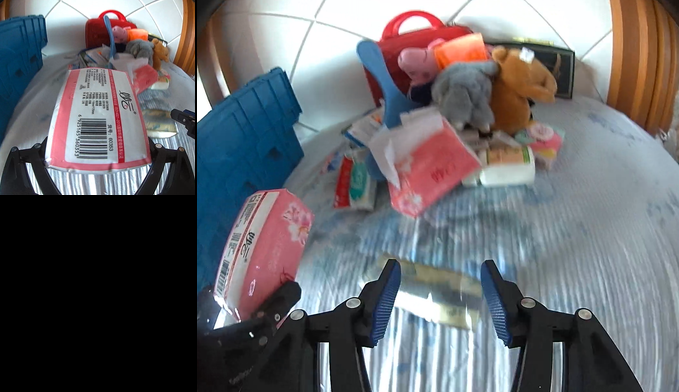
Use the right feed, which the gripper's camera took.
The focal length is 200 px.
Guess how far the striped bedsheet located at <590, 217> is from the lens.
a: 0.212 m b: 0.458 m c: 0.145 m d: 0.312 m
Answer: a
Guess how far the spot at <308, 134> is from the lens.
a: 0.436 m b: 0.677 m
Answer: b
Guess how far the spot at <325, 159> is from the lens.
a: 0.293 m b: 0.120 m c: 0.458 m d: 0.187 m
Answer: c
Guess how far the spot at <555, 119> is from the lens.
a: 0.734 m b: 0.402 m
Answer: b
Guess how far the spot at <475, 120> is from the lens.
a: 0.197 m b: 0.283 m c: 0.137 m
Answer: b
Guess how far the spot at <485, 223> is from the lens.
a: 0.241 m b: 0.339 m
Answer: a
